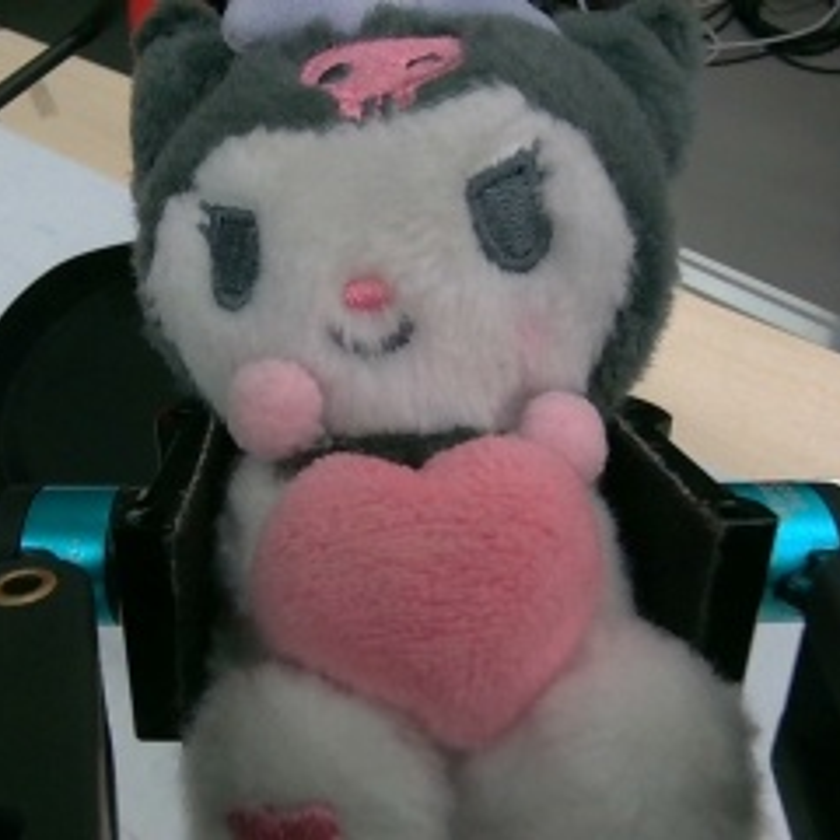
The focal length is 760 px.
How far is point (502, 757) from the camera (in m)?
0.066
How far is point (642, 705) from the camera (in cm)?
6.7
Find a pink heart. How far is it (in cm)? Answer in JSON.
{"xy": [425, 582], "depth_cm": 6.6}
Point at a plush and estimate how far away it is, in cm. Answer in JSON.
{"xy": [411, 155], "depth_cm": 7.5}
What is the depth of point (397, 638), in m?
0.066
